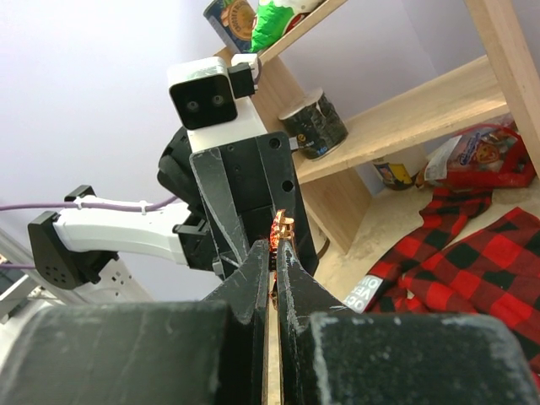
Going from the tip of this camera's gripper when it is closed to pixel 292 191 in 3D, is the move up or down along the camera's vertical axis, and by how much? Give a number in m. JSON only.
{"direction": "up", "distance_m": 0.028}

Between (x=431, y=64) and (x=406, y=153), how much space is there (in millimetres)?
229

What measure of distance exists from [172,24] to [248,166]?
0.568 metres

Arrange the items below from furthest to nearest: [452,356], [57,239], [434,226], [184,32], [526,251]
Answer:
1. [184,32]
2. [434,226]
3. [526,251]
4. [57,239]
5. [452,356]

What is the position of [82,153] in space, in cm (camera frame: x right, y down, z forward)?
(-41.2, -11.5, 69.7)

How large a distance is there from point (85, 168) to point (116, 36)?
0.909ft

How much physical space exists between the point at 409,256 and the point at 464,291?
0.124 meters

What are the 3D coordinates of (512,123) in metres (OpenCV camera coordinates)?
(0.409, -0.146, 0.568)

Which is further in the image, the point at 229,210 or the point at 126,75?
the point at 126,75

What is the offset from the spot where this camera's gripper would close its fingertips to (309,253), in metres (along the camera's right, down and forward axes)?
(0.025, 0.016, 0.094)

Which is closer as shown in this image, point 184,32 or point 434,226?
point 434,226

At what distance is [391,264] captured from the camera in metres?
0.584

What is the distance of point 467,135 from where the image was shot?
630 mm

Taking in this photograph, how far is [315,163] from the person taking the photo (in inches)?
25.16

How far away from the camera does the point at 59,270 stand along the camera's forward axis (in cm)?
44.1

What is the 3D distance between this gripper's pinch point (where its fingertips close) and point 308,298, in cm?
6.8

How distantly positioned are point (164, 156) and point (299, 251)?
16.8cm

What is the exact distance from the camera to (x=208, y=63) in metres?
0.224

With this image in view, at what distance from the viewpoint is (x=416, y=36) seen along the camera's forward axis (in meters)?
0.744

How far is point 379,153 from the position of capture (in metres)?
0.514

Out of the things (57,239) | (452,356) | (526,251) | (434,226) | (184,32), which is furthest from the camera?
(184,32)

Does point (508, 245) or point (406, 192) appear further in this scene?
point (406, 192)

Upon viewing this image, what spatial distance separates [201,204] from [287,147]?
140mm

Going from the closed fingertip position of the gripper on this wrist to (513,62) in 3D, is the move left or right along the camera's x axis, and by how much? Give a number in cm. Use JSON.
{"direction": "right", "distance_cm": 26.9}

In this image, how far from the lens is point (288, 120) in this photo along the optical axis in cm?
61.6

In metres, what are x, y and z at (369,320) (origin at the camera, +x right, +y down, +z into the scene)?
(0.009, 0.011, 0.033)

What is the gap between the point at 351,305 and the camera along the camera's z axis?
1.847 ft
